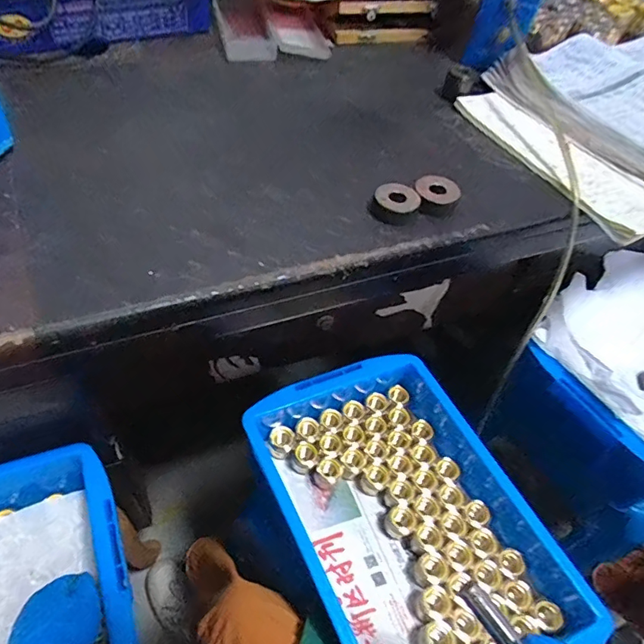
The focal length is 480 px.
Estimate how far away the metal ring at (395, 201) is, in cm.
42.8
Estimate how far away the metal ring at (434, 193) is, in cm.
43.5
